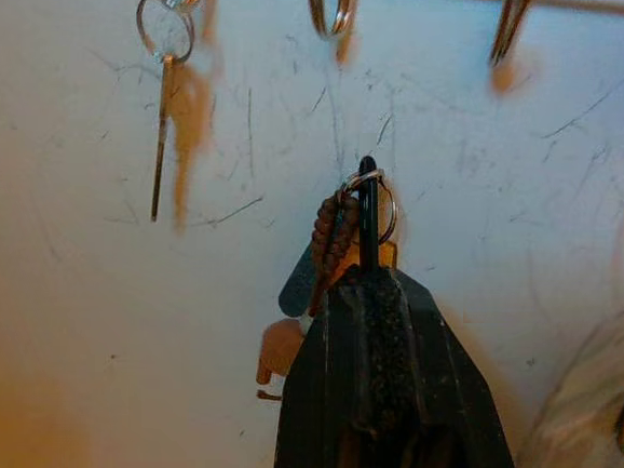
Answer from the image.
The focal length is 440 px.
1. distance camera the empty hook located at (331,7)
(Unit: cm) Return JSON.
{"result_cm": 10.2}
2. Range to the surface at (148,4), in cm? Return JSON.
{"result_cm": 12.2}
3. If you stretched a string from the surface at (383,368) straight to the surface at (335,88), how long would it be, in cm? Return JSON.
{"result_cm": 6.8}
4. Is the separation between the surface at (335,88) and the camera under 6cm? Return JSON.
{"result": false}
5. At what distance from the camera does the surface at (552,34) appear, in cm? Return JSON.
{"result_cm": 8.7}
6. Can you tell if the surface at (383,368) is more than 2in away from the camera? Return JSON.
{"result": true}
